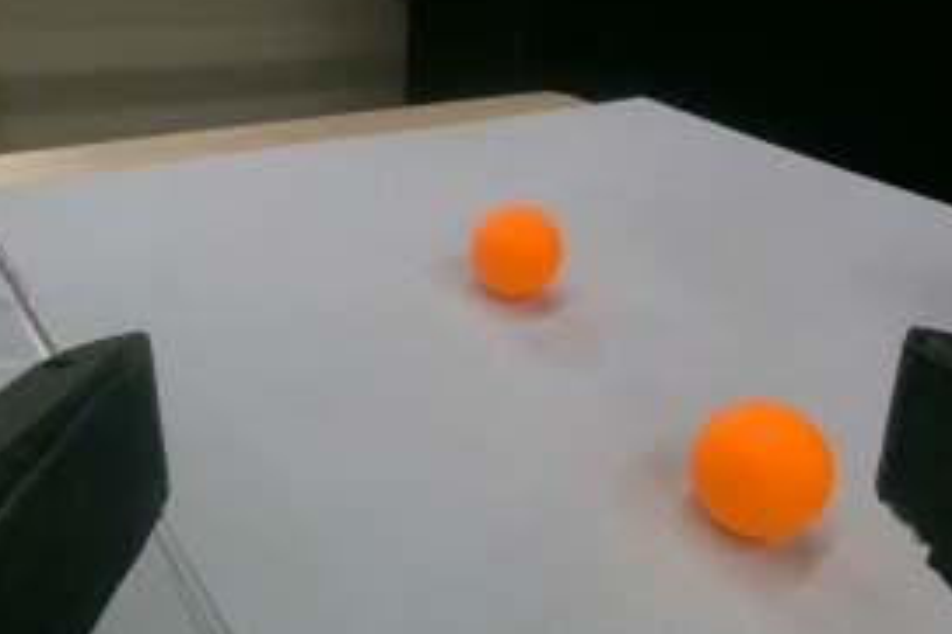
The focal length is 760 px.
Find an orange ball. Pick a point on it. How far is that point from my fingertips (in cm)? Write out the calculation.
Where the fingertips would meet: pixel (509, 362), depth ≈ 11.4 cm
Orange ball: pixel (761, 453), depth ≈ 20.9 cm
Forward = object depth - fingertip depth = 20.9 - 11.4 = 9.5 cm
Right of the fingertips ≈ 7.8 cm
Down from the fingertips ≈ 3.2 cm
Total distance = √(forward² + right² + down²) = √(9.5² + 7.8² + 3.2²) = 12.7 cm
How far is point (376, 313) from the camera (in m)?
0.32
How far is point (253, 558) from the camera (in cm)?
20.1
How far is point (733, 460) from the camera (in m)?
0.21
